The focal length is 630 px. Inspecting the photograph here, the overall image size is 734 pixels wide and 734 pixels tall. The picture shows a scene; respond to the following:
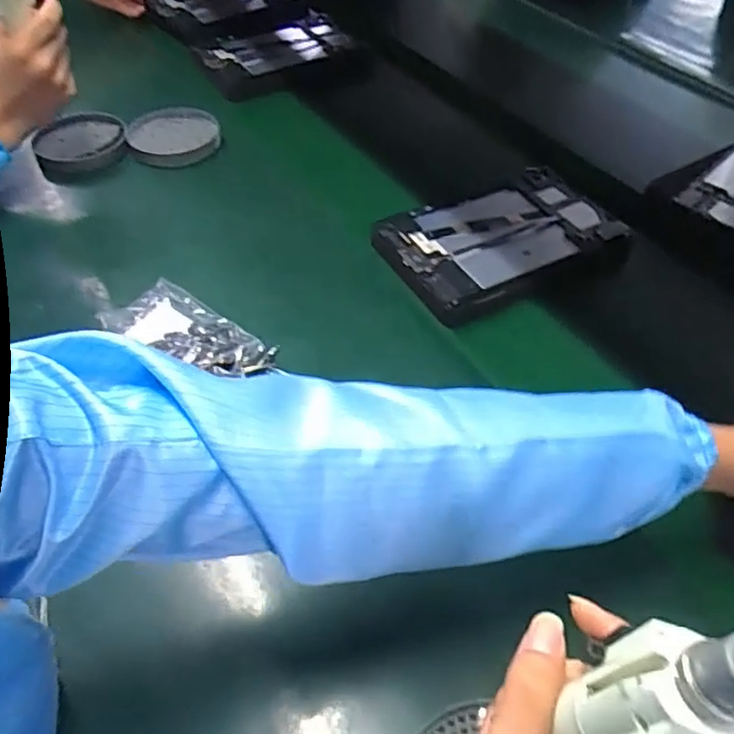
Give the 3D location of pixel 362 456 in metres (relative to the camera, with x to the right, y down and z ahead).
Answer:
(-0.002, 0.040, 0.282)

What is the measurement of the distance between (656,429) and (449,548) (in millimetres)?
127

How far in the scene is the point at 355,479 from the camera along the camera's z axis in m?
0.28

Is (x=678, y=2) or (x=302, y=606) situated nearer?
(x=302, y=606)

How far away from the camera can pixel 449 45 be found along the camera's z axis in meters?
1.28

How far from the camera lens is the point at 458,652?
41.6 cm

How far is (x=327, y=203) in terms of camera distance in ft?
2.50

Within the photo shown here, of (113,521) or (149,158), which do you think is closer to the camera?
(113,521)

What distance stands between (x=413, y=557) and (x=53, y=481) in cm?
17.5

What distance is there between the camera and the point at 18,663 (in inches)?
11.13

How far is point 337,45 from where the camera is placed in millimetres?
1004

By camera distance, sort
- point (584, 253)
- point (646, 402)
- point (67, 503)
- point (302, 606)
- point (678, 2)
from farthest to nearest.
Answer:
point (678, 2) → point (584, 253) → point (302, 606) → point (646, 402) → point (67, 503)

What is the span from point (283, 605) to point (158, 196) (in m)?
0.51

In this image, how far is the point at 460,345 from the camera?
0.61m

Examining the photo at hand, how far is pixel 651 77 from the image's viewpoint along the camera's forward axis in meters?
1.03

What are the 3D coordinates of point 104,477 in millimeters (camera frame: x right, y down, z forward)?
(-104, 44, 249)

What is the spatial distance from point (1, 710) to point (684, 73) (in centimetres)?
120.2

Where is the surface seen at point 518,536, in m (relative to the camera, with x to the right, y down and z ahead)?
(0.080, 0.089, 0.329)

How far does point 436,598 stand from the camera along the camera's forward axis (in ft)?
1.44

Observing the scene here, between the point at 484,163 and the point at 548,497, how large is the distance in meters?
0.67

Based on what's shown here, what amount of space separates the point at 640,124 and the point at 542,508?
0.86 metres

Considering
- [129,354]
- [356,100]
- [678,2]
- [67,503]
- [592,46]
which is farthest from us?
[678,2]

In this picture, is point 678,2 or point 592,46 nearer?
point 592,46
